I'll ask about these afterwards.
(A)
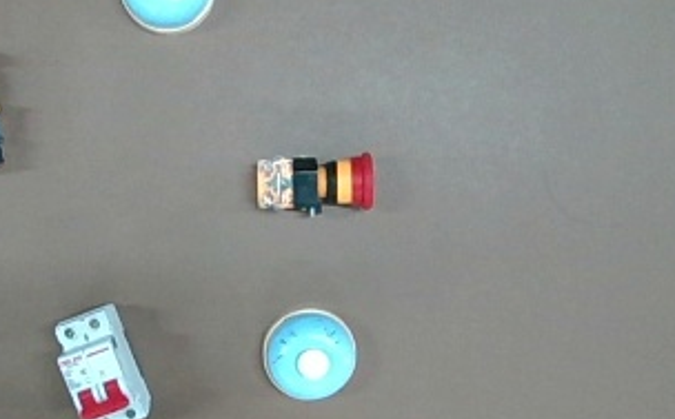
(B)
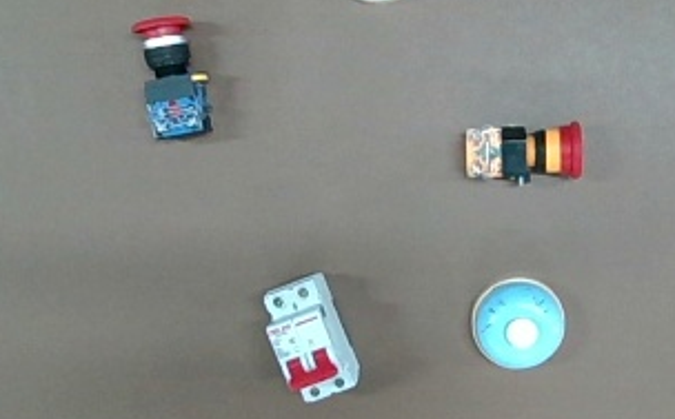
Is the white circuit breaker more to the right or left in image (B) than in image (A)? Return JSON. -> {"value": "right"}
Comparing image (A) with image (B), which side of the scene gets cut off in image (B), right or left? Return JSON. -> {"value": "right"}
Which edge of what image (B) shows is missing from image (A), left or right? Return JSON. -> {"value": "left"}
